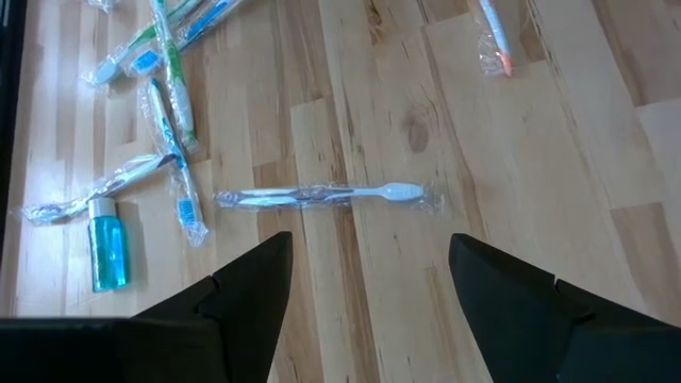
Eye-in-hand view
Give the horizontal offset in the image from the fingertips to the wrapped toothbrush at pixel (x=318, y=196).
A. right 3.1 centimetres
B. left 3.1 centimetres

B

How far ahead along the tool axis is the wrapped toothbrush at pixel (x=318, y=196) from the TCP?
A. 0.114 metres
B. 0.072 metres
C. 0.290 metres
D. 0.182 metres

D

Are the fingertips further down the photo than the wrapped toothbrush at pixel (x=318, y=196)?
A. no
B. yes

B

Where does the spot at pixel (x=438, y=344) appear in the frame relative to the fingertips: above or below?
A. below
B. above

A

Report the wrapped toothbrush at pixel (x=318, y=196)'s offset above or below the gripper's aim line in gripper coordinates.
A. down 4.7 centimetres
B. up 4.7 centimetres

A

